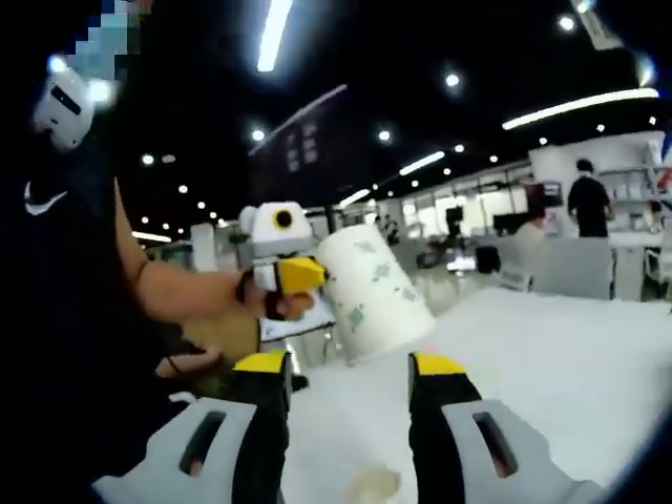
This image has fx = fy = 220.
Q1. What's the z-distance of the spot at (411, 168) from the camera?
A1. Roughly 180.1 inches.

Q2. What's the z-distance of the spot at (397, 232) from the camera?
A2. Roughly 213.0 inches.

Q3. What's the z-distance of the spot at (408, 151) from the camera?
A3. Roughly 155.1 inches.

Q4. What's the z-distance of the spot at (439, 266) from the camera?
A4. Roughly 200.7 inches.

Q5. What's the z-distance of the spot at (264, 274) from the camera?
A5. Roughly 7.6 inches.

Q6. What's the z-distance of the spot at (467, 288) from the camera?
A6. Roughly 139.9 inches.

